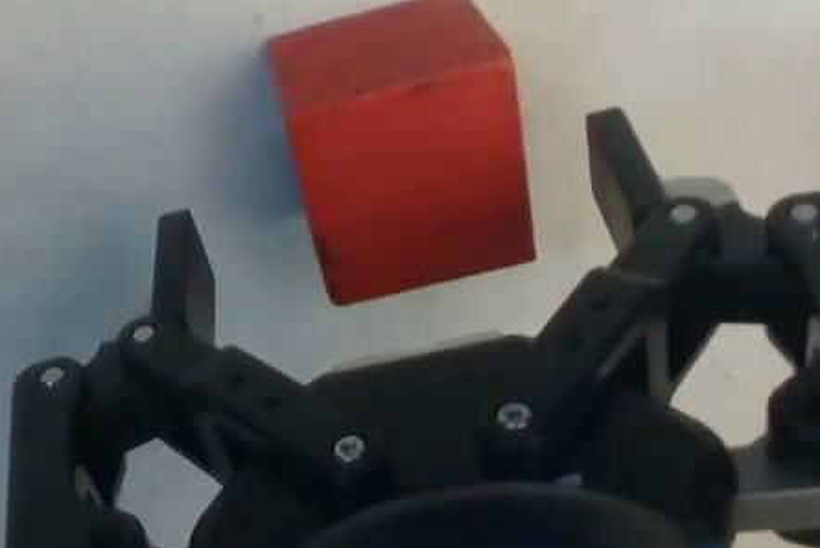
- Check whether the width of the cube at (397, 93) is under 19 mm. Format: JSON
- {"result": false}
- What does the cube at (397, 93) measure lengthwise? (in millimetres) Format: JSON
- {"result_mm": 67}
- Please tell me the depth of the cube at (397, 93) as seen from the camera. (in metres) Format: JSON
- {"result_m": 0.229}
